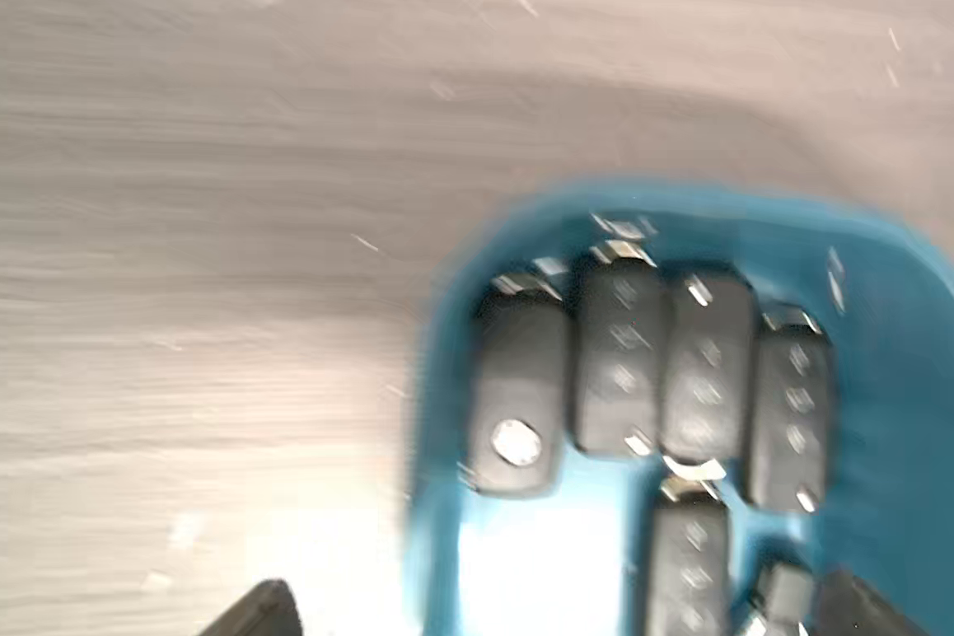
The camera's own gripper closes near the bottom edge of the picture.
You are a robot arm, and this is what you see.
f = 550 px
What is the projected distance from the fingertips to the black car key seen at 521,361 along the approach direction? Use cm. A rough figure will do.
Approx. 9 centimetres.
